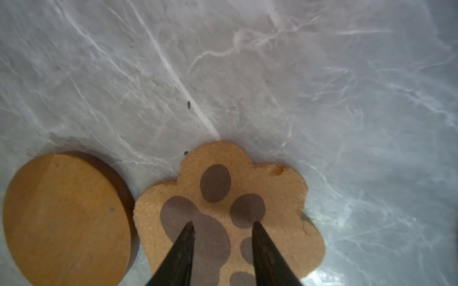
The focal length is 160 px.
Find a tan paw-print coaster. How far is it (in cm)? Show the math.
Position in the image: (226, 193)
Edge pixels: (137, 229), (304, 202)
Apparent span = sqrt((304 - 137)**2 + (229 - 202)**2) = 169 px
True span ~ 11.5 cm
Depth = focal length * true span / apparent span = 160 * 11.5 / 169 = 10.9 cm
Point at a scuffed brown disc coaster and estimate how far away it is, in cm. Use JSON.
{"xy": [70, 234], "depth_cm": 11.8}
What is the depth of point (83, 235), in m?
0.12
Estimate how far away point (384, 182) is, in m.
0.10
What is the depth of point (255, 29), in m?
0.10
